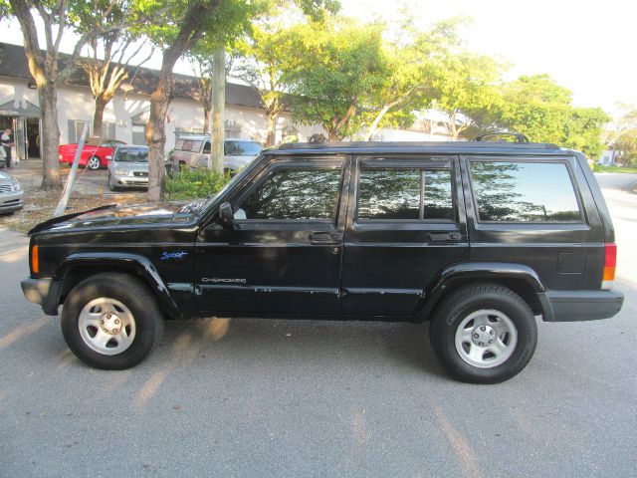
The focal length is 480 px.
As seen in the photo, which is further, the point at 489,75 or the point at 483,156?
the point at 489,75

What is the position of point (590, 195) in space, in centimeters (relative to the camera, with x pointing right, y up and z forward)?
(206, 33, 365)

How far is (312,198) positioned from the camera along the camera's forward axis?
379cm

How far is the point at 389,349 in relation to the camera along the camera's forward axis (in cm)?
443

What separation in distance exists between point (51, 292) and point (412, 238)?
113 inches

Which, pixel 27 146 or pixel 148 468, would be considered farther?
pixel 27 146

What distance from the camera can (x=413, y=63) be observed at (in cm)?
2248

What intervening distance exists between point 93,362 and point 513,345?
3.29 metres

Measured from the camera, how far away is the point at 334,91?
2211 centimetres

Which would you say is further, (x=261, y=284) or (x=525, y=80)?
(x=525, y=80)

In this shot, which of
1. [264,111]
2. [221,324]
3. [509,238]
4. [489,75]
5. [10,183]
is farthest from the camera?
[264,111]

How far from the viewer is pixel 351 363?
13.4 feet

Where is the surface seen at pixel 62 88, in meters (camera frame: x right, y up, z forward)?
(-14.49, 8.53, 27.28)

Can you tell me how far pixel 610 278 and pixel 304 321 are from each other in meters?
2.79

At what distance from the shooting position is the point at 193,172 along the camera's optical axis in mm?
13453

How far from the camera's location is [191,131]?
32.3 m

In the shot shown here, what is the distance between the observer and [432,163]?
3730mm

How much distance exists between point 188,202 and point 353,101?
61.0ft

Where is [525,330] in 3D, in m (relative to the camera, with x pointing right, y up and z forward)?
(1.55, -0.68, 3.63)

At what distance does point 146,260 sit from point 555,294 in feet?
10.3

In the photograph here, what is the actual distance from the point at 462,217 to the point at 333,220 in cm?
98

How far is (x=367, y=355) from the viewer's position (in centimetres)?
429

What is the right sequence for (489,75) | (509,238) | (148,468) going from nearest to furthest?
1. (148,468)
2. (509,238)
3. (489,75)
